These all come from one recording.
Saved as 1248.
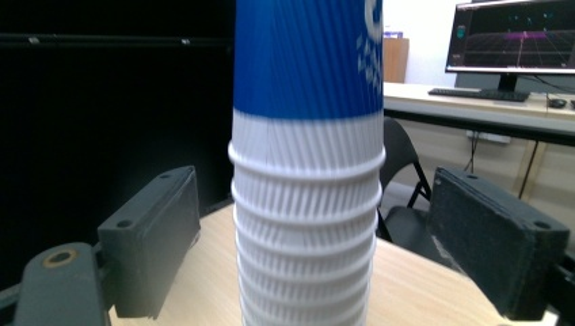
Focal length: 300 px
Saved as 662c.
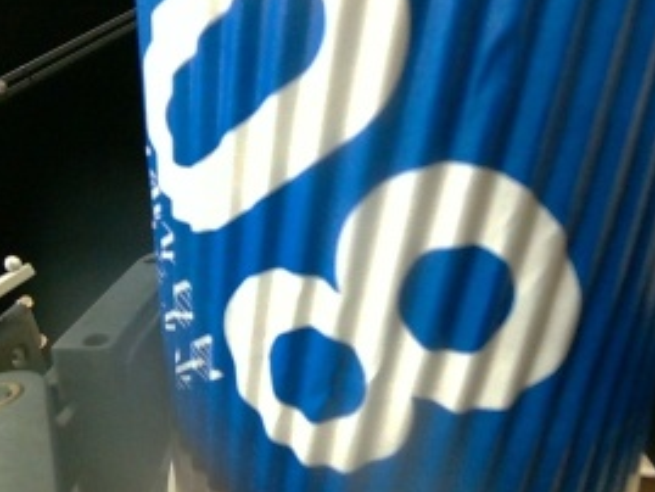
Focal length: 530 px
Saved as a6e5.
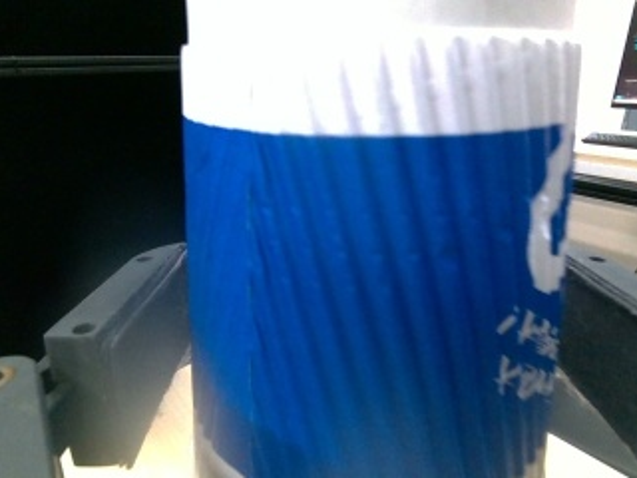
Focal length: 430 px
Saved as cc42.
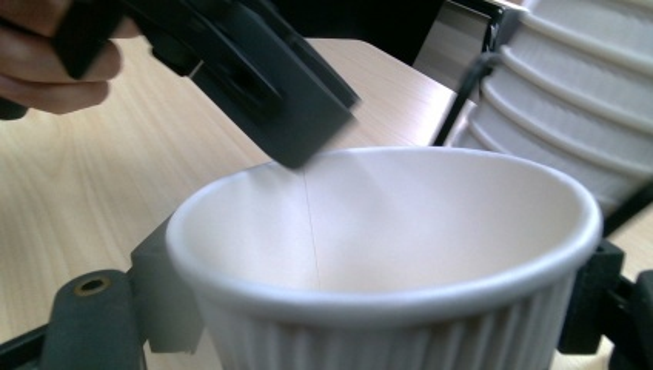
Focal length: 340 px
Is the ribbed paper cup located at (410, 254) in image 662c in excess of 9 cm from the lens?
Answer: No
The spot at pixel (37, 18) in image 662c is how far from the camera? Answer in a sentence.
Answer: That's 111 cm.
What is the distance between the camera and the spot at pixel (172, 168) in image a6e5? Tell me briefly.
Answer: 127 cm.
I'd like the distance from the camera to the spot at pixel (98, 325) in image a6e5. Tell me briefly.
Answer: About 7 cm.
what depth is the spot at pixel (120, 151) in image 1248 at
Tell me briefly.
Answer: 119 cm from the camera.
